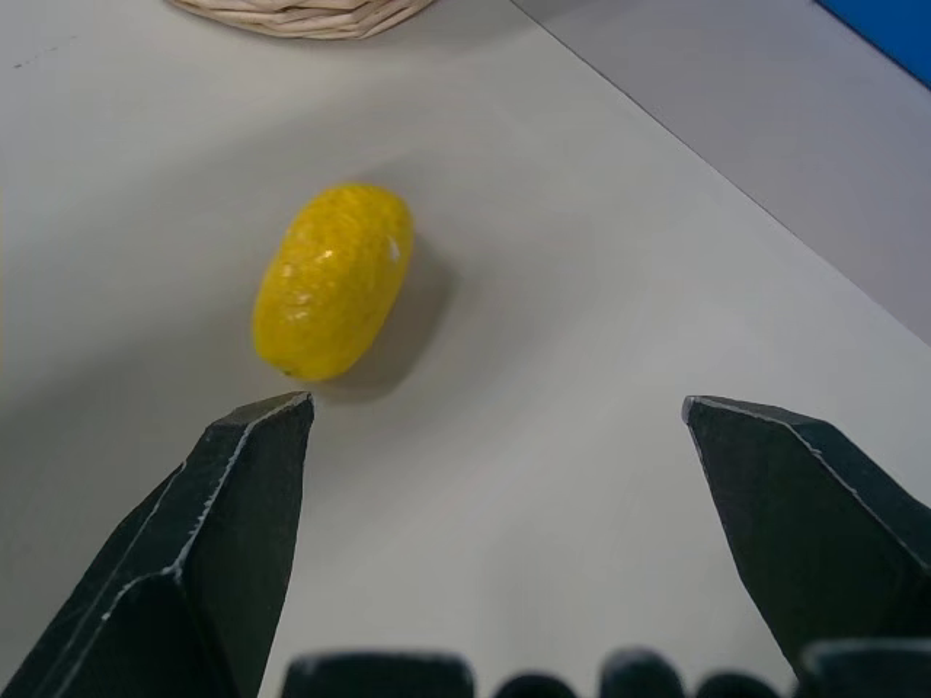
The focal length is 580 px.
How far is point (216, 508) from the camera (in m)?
0.063
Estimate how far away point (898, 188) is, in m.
0.301
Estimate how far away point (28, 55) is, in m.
0.259
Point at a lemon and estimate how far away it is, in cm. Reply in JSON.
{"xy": [335, 281], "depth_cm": 18.7}
